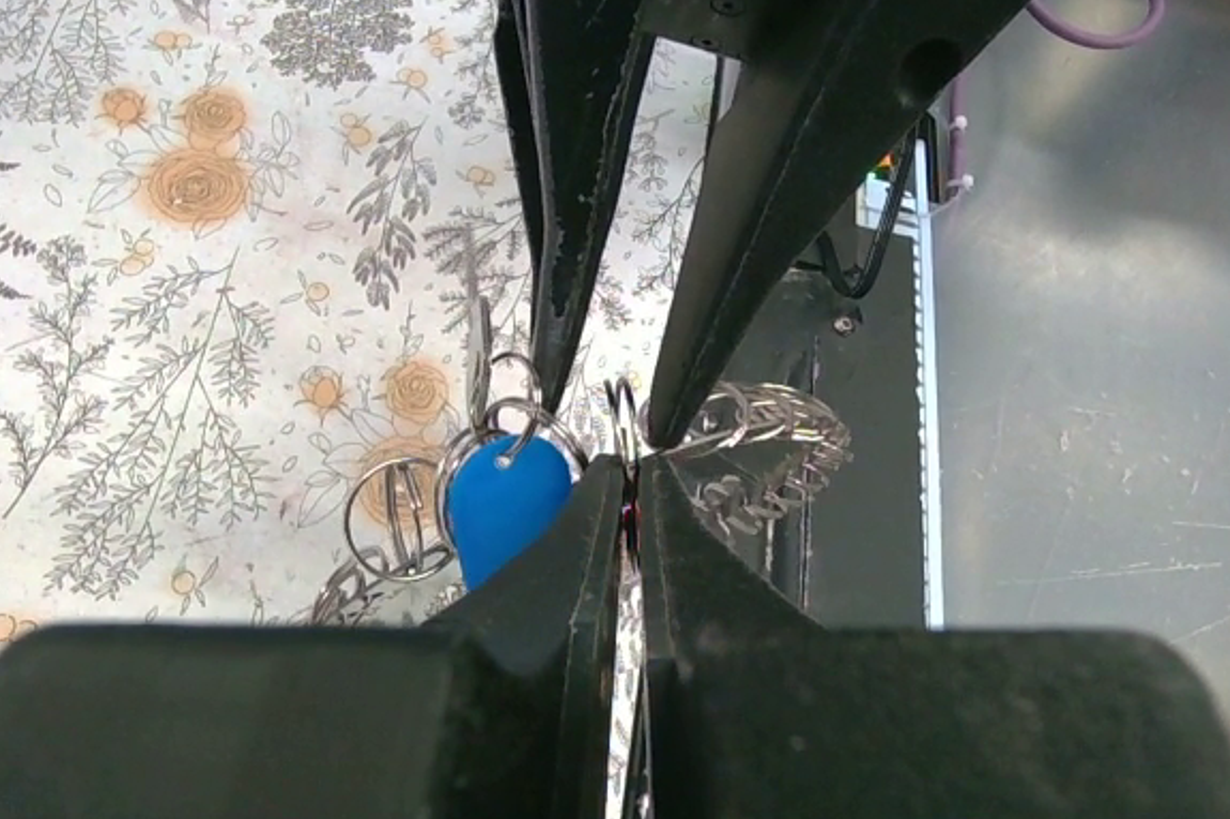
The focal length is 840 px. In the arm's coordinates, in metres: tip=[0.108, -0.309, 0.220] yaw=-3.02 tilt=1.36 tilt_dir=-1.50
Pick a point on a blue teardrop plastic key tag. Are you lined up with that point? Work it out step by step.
Blue teardrop plastic key tag: at (501, 505)
Going straight down, the gripper lands at: (512, 645)
Error right in the picture ≈ -0.021 m
Error up in the picture ≈ -0.009 m (measured in the arm's xy plane; from this camera angle, the point appears above the landing spot)
Picture right, in the arm's axes = (cos(yaw), sin(yaw)) = (cos(-3.02), sin(-3.02)) = (-0.993, -0.121)
Picture up, in the arm's axes = (-sin(yaw), cos(yaw)) = (0.121, -0.993)
Move = error right × picture right + error up × picture up = -0.021 × (-0.993, -0.121) + (-0.009) × (0.121, -0.993) = (0.020, 0.011) m
Goal = tip + move = (0.108, -0.309) + (0.020, 0.011) = (0.128, -0.298) m
Length of the move = √(0.020² + 0.011²) = 0.023 m
Lined up (within 0.02 m)? 0.023 ≥ 0.02, so no
